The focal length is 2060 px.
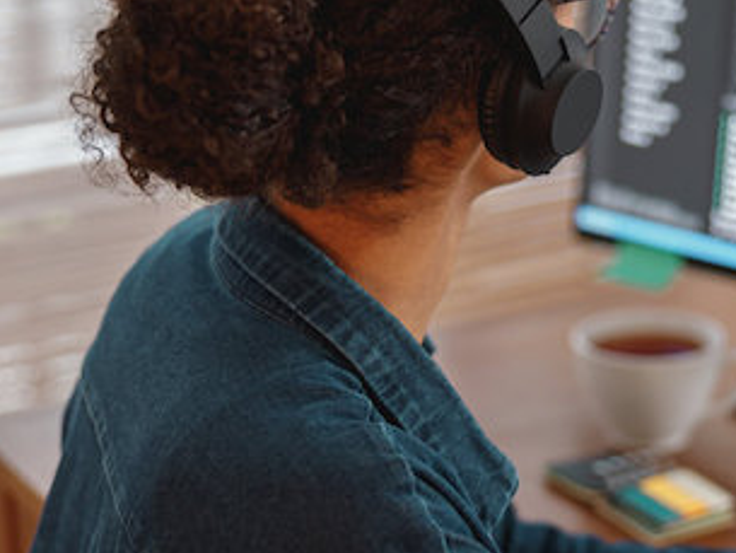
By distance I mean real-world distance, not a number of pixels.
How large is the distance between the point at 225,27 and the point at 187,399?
174 mm

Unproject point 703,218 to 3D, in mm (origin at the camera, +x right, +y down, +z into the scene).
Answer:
(270, -47, 1646)

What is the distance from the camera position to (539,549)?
131 centimetres

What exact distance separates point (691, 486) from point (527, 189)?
879 mm

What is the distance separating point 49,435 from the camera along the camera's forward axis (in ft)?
5.34

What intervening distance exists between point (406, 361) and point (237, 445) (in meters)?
0.12

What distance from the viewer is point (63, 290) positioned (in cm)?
211

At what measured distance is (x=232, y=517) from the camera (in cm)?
92

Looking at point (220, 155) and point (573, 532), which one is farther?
point (573, 532)

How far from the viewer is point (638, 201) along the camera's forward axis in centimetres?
168

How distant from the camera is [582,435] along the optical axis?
1619mm

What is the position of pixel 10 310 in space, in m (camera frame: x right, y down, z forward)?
(-0.35, 0.03, 2.09)

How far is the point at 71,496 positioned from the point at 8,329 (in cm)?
100

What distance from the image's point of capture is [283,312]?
101 centimetres

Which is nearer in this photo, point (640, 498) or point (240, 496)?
point (240, 496)

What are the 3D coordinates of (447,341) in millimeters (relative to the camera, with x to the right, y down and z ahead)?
(70, 57, 1811)

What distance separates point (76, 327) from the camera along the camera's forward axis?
2.12 m

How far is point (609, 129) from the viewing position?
1.68 metres

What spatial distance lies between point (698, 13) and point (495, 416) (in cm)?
36

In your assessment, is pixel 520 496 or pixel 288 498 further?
pixel 520 496

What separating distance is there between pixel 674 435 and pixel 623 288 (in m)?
0.41
